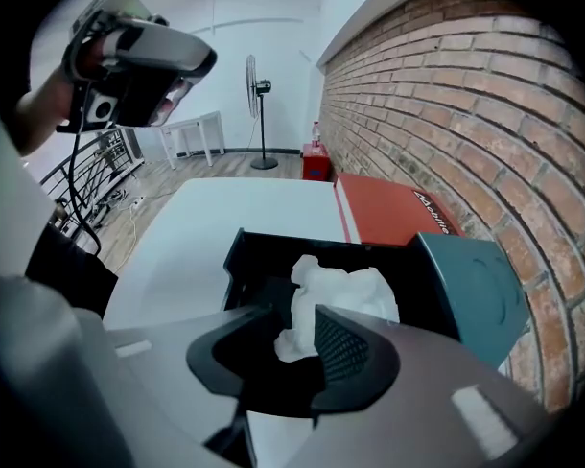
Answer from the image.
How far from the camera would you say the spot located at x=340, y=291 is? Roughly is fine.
5 inches.
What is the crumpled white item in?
An open black box
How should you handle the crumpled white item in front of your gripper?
Close your jaws gently around a raised fold and lift it slowly so that it doesn't snag or tear.
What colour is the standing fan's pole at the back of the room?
The fan's pole is black.
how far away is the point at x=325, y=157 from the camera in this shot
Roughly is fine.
39 inches.
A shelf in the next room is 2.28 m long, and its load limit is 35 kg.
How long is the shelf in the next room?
The shelf in the next room is 2.28 m long.
